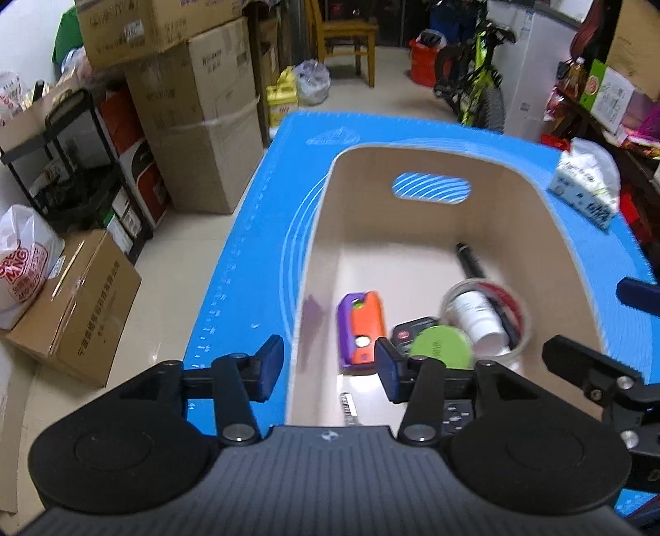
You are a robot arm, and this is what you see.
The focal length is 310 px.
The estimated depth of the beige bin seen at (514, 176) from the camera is 25.9 cm.
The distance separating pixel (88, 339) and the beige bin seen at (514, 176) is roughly 93.9 cm.
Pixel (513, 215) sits 27.6 cm from the camera.
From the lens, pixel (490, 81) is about 79.3 cm away.
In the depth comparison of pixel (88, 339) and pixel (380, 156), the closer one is pixel (380, 156).
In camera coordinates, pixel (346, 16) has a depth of 221.7 cm.
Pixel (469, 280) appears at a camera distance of 27.0 cm.
